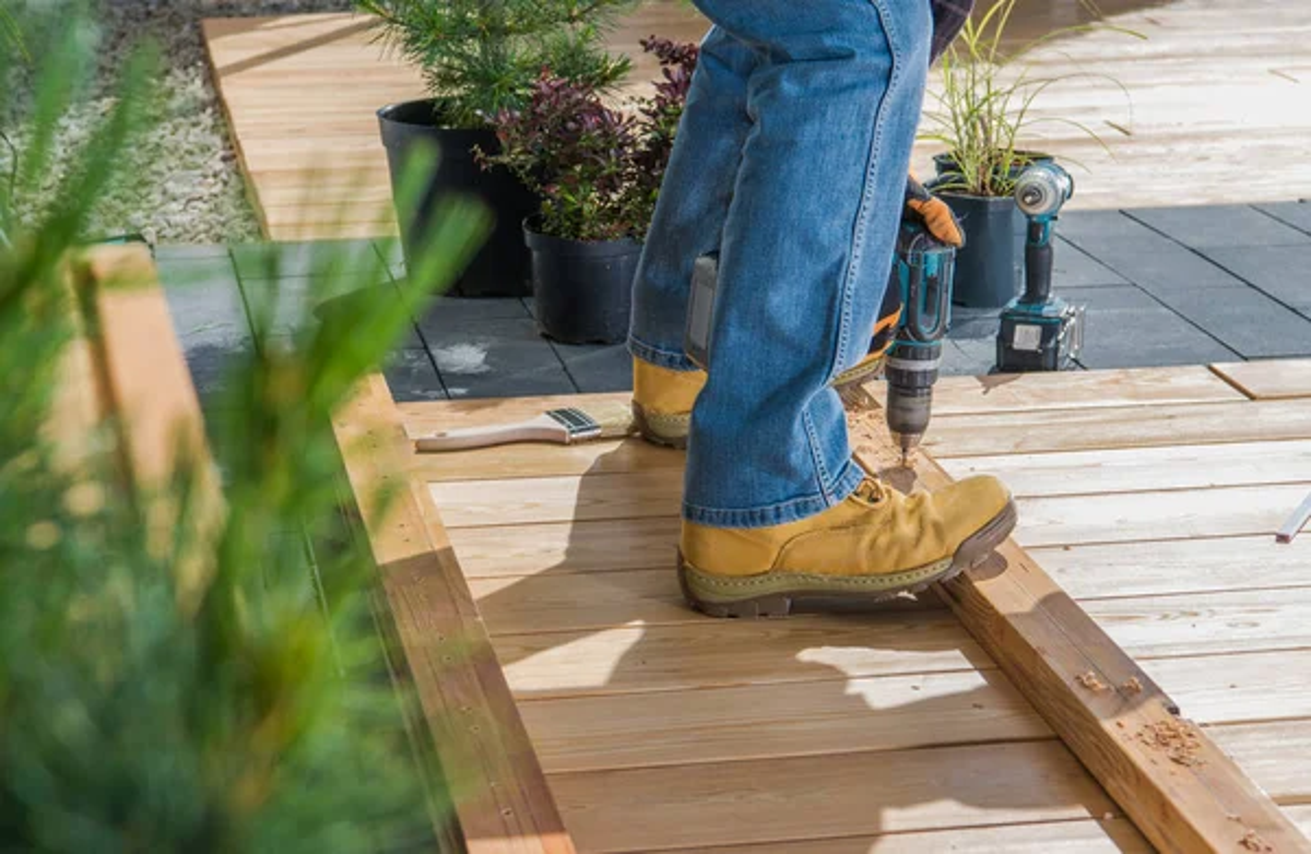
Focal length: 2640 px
Quick one: the paint brush at column 538, row 429 or the yellow work boot at column 844, row 547, which is bigger?
the yellow work boot
How long do you think the black plastic plant pot at column 462, row 180 is in m?
about 0.29 metres
depth from camera for the cordless drill at column 910, row 339
Report lengths in m.
about 2.55 metres
checking depth order, the paint brush at column 538, row 429 or the black plastic plant pot at column 462, row 180 nearer the camera?
the paint brush
